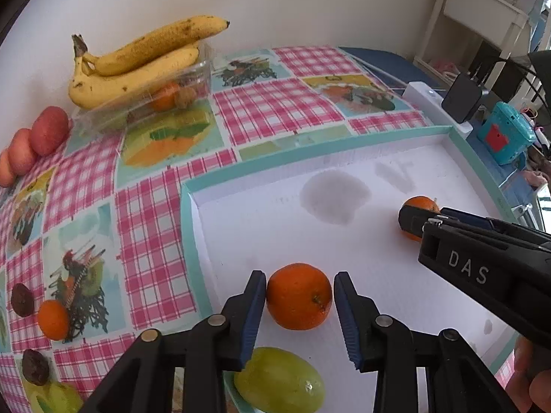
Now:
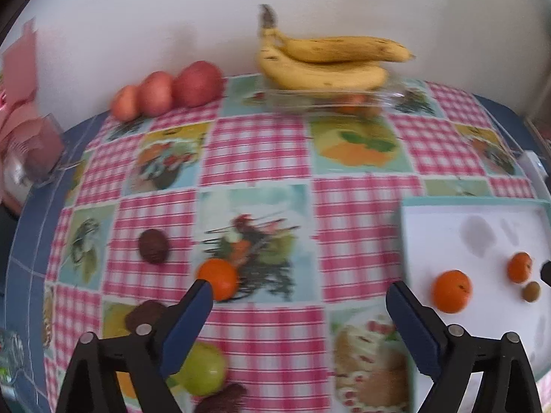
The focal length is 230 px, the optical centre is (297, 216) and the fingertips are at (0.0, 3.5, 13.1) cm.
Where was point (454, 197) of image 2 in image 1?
[276, 154]
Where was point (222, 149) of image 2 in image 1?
[57, 190]
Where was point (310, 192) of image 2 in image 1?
[113, 209]
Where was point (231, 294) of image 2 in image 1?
[68, 333]
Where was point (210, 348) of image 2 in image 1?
[66, 388]
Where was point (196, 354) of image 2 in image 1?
[55, 395]
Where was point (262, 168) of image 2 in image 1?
[79, 198]
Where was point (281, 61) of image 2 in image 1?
[86, 84]
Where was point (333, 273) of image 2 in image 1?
[139, 293]
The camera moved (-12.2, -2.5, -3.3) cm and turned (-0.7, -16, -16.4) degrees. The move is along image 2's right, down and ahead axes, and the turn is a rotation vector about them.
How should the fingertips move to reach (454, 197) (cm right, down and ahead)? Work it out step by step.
Same point in image 1: (276, 154)
Lens distortion: too large to triangulate
Depth by eye ≈ 19.5 cm
Right of the camera ≈ 16.0 cm
Down from the camera ≈ -1.9 cm
From the fingertips = (right, down, depth) - fingertips = (16.0, -1.9, 19.5) - (0.0, 3.5, 13.1) = (16.0, -5.4, 6.4) cm
Would the fingertips close on that exact spot? no
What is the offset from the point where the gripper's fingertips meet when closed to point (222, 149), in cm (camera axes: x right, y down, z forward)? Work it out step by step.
Same point in image 1: (57, 190)
Lens distortion: too large to triangulate
Depth by eye ≈ 26.2 cm
Right of the camera ≈ -9.1 cm
Down from the camera ≈ -8.1 cm
From the fingertips = (right, down, depth) - fingertips = (-9.1, -8.1, 26.2) - (0.0, 3.5, 13.1) = (-9.1, -11.6, 13.1) cm
Would the fingertips close on that exact spot? no
